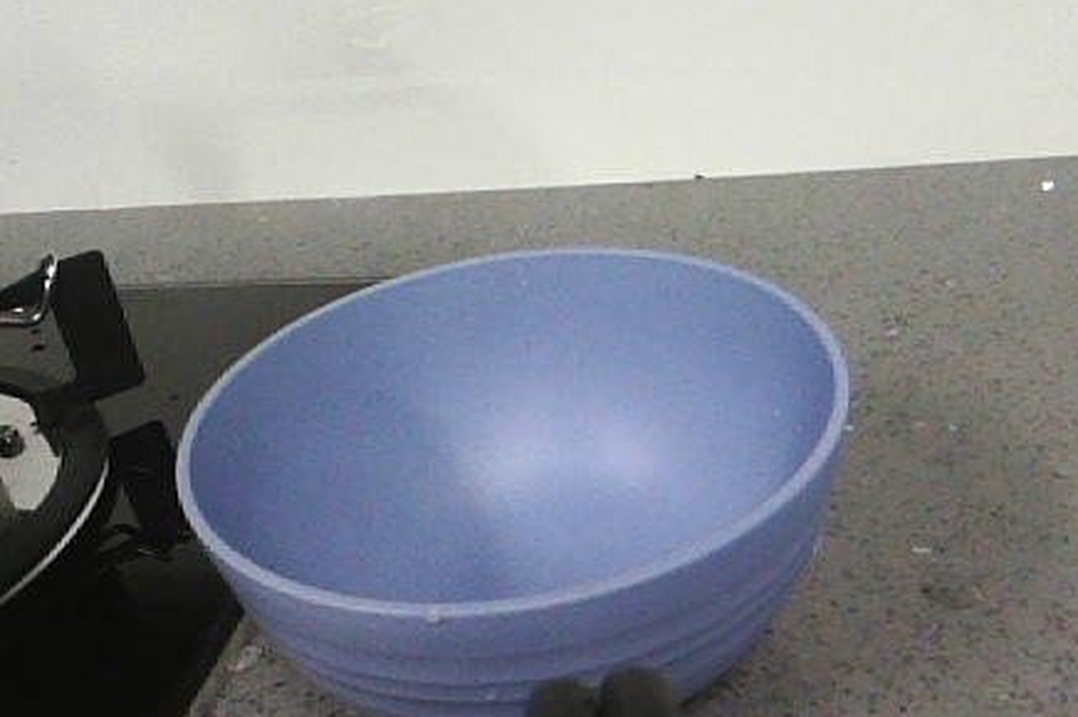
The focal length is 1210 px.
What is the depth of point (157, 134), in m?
0.578
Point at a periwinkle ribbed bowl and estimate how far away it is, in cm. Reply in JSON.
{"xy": [508, 473], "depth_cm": 34.4}
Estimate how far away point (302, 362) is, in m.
0.311
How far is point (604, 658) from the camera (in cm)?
22.2
